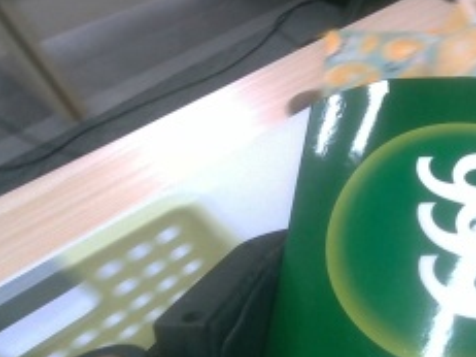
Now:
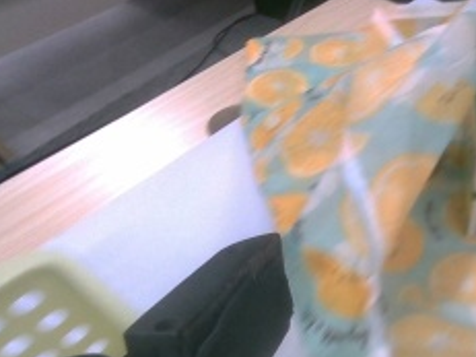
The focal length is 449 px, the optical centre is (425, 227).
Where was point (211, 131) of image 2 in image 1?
[291, 111]
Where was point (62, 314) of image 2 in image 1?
[187, 248]
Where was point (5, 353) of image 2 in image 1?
[146, 272]
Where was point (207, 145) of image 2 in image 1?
[290, 123]
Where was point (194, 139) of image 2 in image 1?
[277, 116]
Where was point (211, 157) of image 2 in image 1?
[293, 134]
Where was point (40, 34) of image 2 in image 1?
[124, 4]
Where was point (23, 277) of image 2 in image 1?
[169, 214]
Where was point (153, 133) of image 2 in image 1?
[242, 107]
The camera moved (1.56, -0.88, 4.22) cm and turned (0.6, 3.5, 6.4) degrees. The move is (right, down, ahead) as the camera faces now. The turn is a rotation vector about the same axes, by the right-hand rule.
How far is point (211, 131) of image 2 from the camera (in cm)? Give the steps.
Match in image 1: (291, 111)
Lens distortion: small
Corrected for the turn = (291, 111) rotated by (-0.6, -3.5, -6.4) degrees = (249, 131)
Shift in x = 249 − 211 = 38 px
Pixels from centre = 249 − 425 = -176 px
Depth = (focal length × move right − pixels from centre × move ahead) / shift = (449 × 1.56 − (-176) × 4.22) / 38 = (700.44 − (-742.72)) / 38 = 1443.16 / 38 = 38.0 cm
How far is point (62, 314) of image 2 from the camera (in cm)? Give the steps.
Match in image 1: (187, 248)
Lens distortion: small
Corrected for the turn = (187, 248) rotated by (-0.6, -3.5, -6.4) degrees = (155, 282)
Shift in x = 155 − 62 = 93 px
Pixels from centre = 155 − 425 = -270 px
Depth = (focal length × move right − pixels from centre × move ahead) / shift = (449 × 1.56 − (-270) × 4.22) / 93 = (700.44 − (-1139.4)) / 93 = 1839.84 / 93 = 19.8 cm
